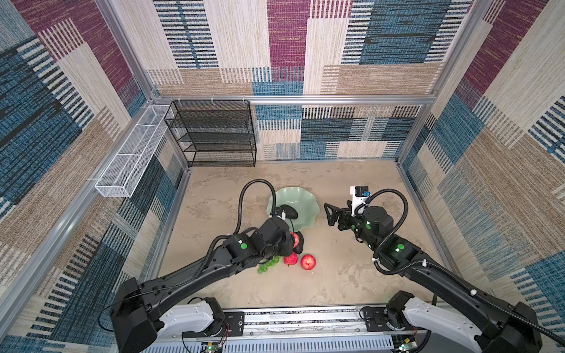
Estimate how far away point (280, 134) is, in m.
1.144
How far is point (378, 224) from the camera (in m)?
0.555
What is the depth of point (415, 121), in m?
1.077
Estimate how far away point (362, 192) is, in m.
0.645
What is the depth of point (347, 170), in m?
1.195
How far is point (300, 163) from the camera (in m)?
1.251
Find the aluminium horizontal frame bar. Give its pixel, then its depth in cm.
(333, 98), 96.8 cm
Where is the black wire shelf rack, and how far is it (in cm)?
(210, 133), 113.0 cm
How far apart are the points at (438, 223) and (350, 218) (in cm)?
57.5
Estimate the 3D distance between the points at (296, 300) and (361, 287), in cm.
24.2
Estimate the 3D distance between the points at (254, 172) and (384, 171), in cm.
69.2
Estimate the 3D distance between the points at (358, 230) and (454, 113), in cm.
64.6
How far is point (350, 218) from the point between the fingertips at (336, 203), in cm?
10.7
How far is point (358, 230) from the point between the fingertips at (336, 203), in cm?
14.8
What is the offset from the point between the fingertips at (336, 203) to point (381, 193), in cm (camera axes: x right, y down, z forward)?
9.3, -4.1, -14.7
